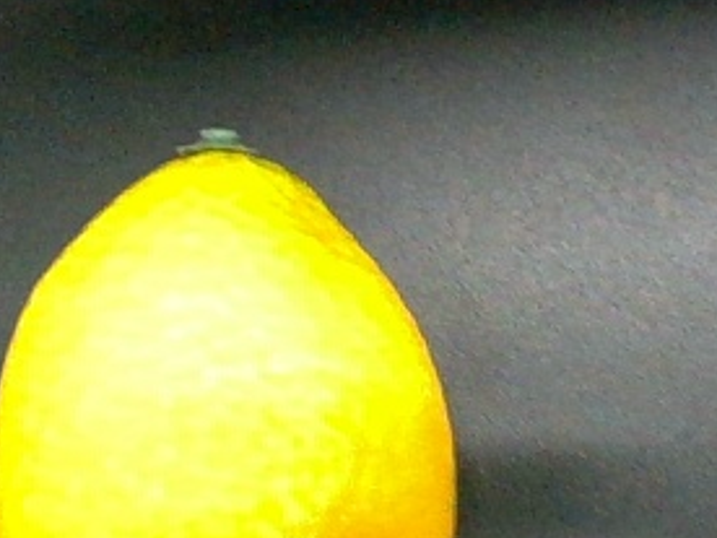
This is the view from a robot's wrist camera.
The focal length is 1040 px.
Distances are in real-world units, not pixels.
point (x=666, y=331) → point (x=367, y=66) length: 6 centimeters.
straight-line distance point (x=209, y=214) to point (x=562, y=139): 6 centimeters.
point (x=209, y=214) range from camera: 12 centimeters.
point (x=666, y=331) distance from lens: 14 centimeters.
viewer distance to point (x=68, y=396): 10 centimeters.
point (x=562, y=139) distance from viewpoint: 15 centimeters.
farthest of point (x=24, y=326) and point (x=674, y=346): Point (x=674, y=346).
